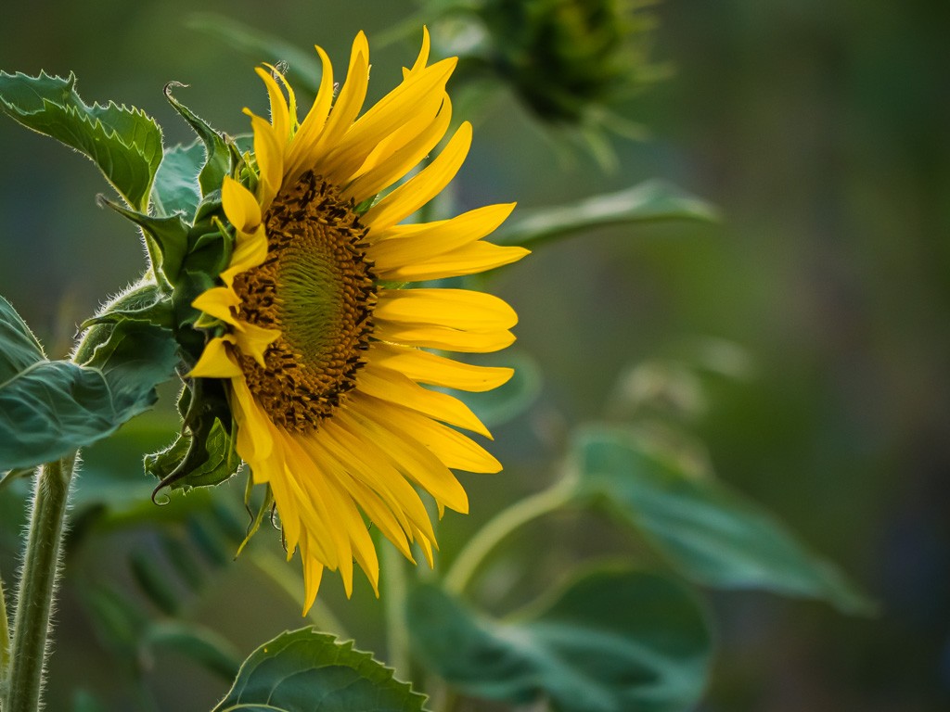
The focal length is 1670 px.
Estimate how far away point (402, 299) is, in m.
0.462
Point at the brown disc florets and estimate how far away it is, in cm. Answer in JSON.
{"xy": [308, 304], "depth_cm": 44.8}
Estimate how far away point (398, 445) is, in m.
0.444
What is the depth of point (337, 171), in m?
0.444
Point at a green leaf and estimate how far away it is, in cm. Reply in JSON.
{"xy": [705, 522], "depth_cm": 68.8}
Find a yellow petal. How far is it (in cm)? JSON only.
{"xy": [457, 262], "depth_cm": 45.6}
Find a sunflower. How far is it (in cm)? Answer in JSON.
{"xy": [356, 316], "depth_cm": 45.8}
